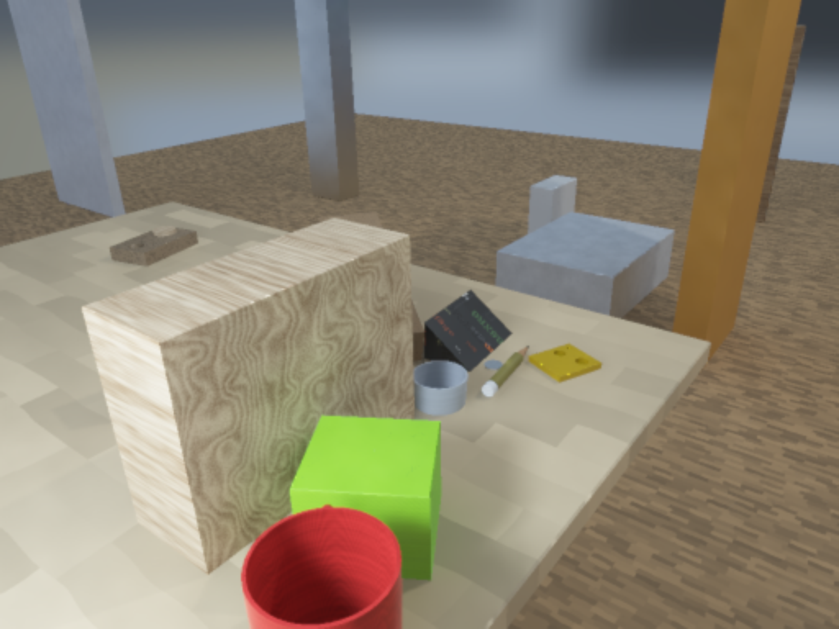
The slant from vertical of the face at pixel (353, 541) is 1°.
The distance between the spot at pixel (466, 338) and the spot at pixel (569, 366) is 126 mm.
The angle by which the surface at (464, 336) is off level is 38°.
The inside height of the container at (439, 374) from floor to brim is 30 mm.
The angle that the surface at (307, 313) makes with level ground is 90°.
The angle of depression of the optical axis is 25°.
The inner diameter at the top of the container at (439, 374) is 56 mm.
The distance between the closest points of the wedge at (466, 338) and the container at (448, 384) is 42 mm.
